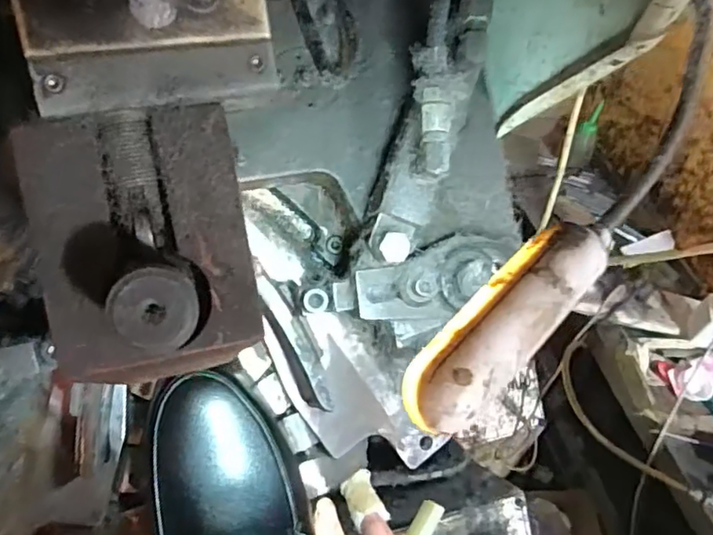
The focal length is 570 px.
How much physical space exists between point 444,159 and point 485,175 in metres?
0.097

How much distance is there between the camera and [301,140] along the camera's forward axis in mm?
371

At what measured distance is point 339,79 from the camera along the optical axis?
14.96 inches

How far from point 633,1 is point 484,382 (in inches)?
9.92

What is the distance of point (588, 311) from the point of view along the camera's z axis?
92.6 centimetres

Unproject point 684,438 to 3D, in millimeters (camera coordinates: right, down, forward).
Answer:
(467, 244, 820)

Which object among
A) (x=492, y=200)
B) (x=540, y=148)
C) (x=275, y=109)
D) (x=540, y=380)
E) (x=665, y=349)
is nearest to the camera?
(x=275, y=109)

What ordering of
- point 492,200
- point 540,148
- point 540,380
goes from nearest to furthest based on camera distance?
point 492,200 < point 540,380 < point 540,148

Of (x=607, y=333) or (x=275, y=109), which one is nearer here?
(x=275, y=109)

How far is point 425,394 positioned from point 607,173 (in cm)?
116.3

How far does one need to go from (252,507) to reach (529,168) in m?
0.993

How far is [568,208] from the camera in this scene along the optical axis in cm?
113.4

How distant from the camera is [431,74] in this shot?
32.2 centimetres

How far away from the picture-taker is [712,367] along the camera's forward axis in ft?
2.872

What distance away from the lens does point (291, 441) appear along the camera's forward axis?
436mm

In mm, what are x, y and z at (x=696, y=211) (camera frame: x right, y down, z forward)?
(567, -94, 960)

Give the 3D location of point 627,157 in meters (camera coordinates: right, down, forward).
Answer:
(0.527, -0.214, 1.118)

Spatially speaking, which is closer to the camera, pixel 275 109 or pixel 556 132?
pixel 275 109

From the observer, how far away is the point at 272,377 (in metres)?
0.432

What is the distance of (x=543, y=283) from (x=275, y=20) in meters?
0.277

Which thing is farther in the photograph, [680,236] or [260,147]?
[680,236]

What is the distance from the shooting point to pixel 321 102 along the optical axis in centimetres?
37.4

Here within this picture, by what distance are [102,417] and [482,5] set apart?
0.342 meters
